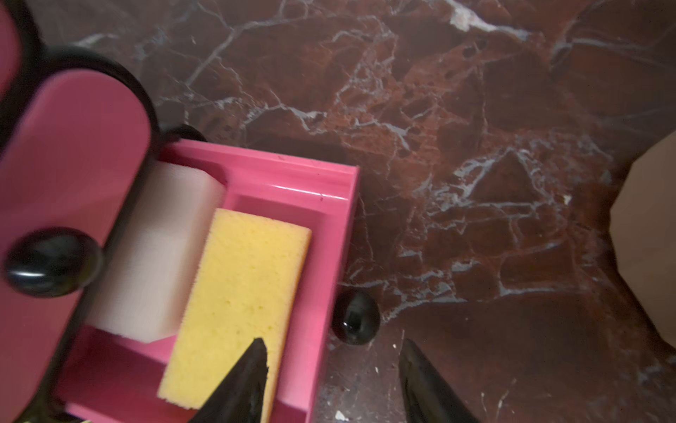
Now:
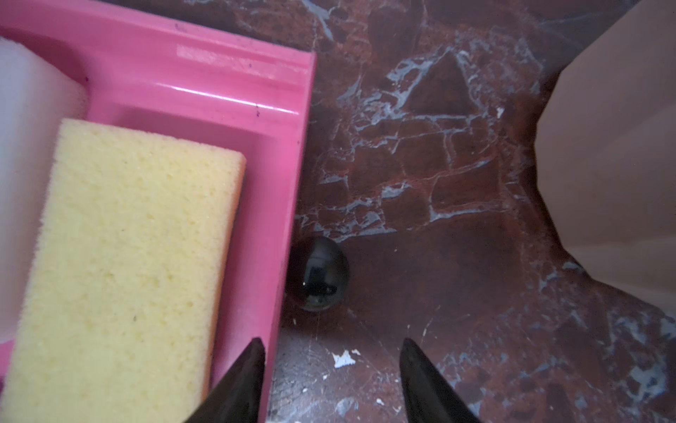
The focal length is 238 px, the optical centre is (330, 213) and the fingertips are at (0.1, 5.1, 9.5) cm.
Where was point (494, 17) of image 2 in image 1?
[552, 120]
